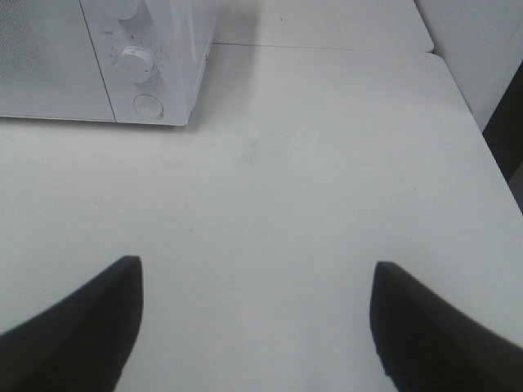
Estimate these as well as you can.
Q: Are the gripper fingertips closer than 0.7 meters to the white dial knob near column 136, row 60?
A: Yes
